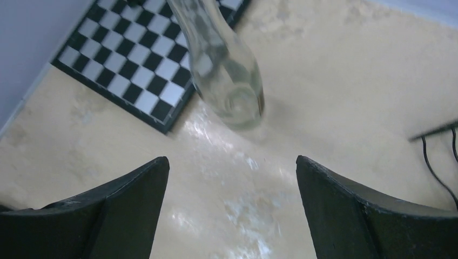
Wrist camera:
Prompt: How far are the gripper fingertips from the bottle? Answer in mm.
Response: 117 mm

